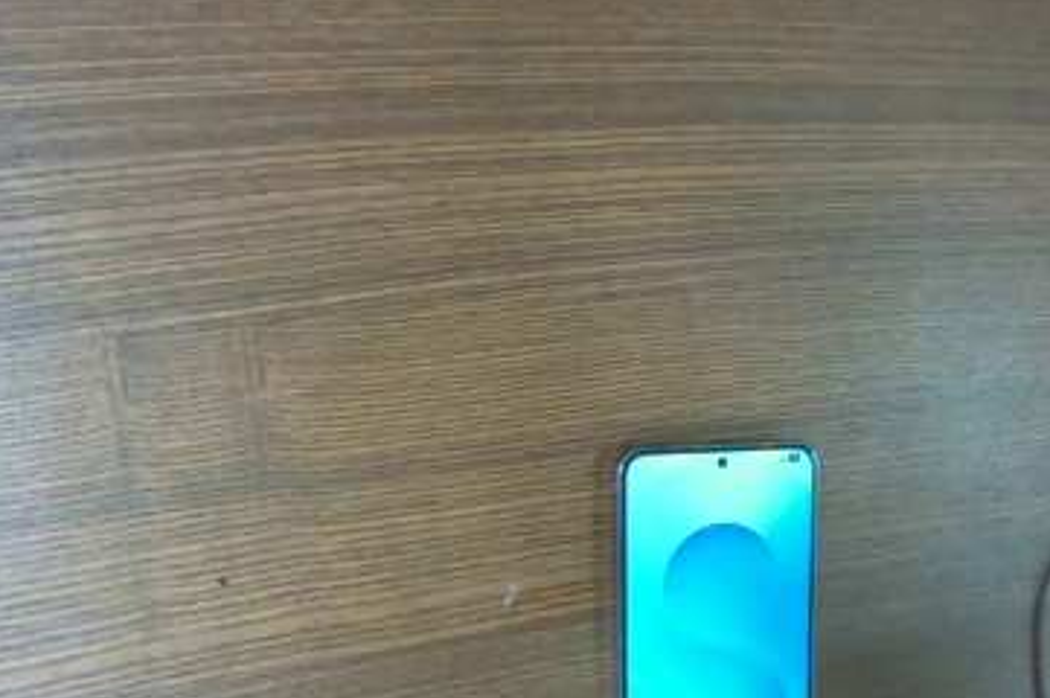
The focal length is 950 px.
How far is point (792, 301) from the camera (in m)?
0.322
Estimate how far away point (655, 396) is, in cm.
31.1
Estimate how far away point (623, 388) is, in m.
0.307
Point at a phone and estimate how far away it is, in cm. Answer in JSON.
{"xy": [714, 524], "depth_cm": 31.2}
